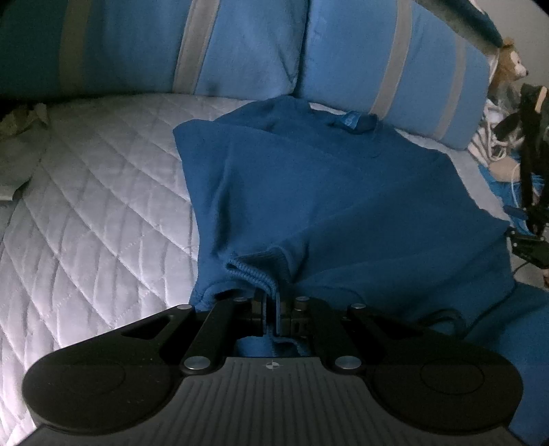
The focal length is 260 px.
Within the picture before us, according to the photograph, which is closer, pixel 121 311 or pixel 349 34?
pixel 121 311

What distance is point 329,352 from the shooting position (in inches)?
2.51

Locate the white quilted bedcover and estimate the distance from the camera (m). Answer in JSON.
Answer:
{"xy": [96, 192], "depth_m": 0.209}

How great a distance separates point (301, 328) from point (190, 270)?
11.8 centimetres

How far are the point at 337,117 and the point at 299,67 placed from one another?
11.5 centimetres

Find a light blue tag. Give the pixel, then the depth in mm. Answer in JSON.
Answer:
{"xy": [353, 121], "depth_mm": 388}

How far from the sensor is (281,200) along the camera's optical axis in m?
0.244

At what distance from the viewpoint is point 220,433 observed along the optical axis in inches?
1.48

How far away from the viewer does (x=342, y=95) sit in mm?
420

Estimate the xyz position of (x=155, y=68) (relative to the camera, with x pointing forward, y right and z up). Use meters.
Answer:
(0.298, -0.175, 0.244)

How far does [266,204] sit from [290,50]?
0.941ft

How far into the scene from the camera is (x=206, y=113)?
34.3cm

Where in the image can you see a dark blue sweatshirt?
(343, 192)

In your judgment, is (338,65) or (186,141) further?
(338,65)

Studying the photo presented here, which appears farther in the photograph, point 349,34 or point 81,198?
point 349,34

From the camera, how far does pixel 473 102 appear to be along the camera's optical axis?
469 mm

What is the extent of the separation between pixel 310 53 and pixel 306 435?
47.8 cm

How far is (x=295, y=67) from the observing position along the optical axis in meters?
0.364

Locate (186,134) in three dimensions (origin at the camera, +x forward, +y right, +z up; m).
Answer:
(0.265, -0.098, 0.110)

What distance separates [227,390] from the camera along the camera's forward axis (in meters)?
0.051
